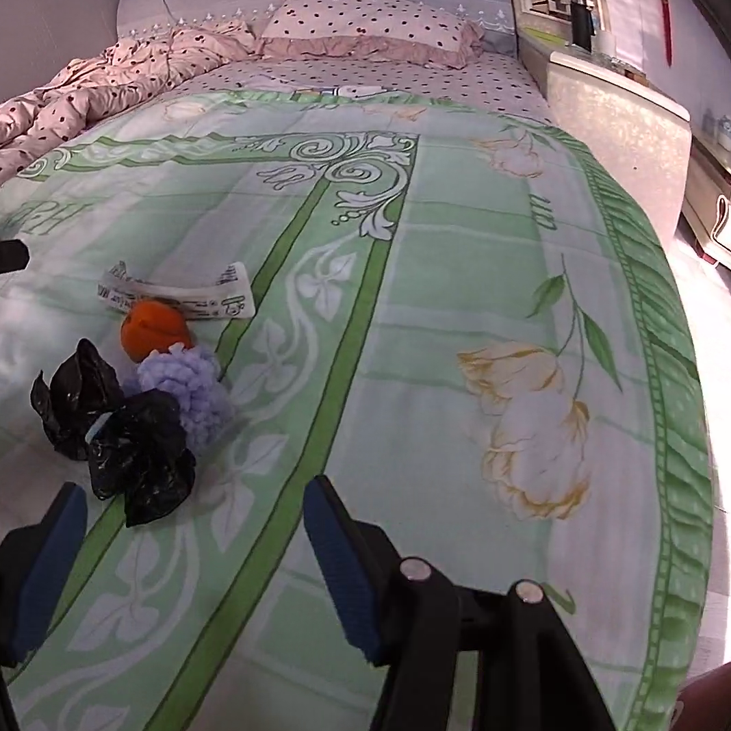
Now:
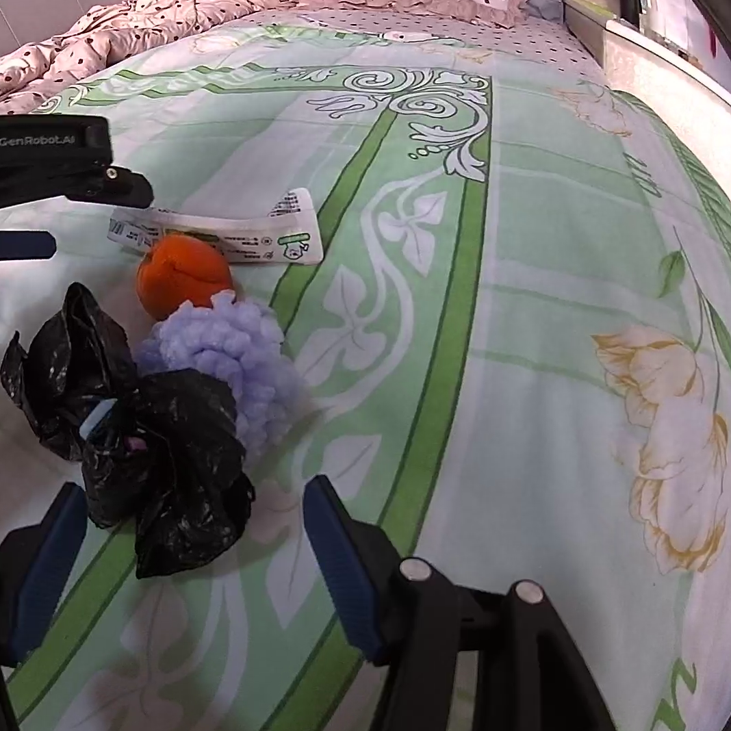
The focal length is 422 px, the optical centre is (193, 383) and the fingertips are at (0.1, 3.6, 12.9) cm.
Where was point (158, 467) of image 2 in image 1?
[138, 456]
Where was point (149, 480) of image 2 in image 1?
[133, 463]
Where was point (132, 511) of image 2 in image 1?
[121, 489]
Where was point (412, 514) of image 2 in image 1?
[307, 482]
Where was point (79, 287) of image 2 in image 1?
[85, 341]
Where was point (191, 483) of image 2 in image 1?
[160, 463]
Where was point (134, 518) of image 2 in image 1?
[123, 493]
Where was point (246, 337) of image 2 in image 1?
[190, 371]
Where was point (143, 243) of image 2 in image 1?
[124, 304]
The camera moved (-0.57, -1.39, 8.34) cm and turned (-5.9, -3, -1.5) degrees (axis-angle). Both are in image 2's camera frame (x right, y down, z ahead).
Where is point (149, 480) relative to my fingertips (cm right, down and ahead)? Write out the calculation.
Same point in image 1: (133, 463)
Lens distortion: small
Without the rotation = (133, 463) rotated by (5.9, 3, 1.5) degrees = (155, 417)
Disparity in y = 417 - 480 = -63 px
Pixels from centre = 417 - 383 = 34 px
Depth = (focal length * move down - pixels from centre * move ahead) / disparity = (422 * (-1.39) - 34 * 8.34) / (-63) = (-586.58 - 283.56) / (-63) = -870.14 / (-63) = 13.8 cm
Right of the camera = (x - centre x) * depth / focal length = (149 - 193) * 13.8 / 422 = -1.4 cm
Down from the camera = (y - centre y) * depth / focal length = (480 - 383) * 13.8 / 422 = 3.2 cm
From the fingertips = (right, down, depth) - fingertips = (-1.4, 3.2, 13.8) - (0.1, 3.6, 12.9) = (-1.5, -0.4, 0.9) cm
Would the fingertips close on that exact spot? maybe
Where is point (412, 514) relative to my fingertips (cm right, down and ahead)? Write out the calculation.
Same point in image 1: (307, 482)
Lens distortion: too large to triangulate
Depth ≈ 12.3 cm
Right of the camera ≈ 7.3 cm
Down from the camera ≈ 4.4 cm
From the fingertips = (right, down, depth) - fingertips = (7.3, 4.4, 12.3) - (0.1, 3.6, 12.9) = (7.2, 0.8, -0.6) cm
Would the fingertips close on that exact spot? no
